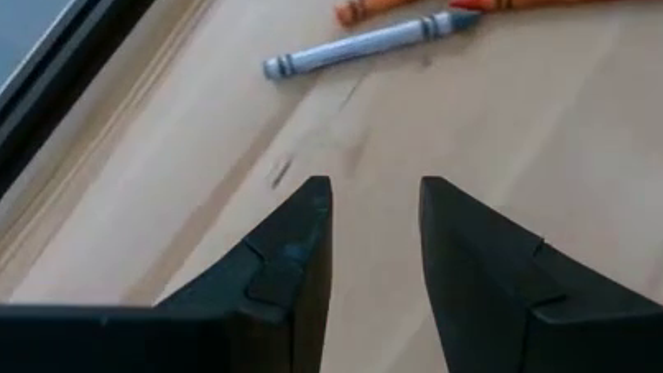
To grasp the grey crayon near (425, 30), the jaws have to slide right.
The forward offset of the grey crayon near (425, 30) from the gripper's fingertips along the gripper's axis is 11.5 cm.
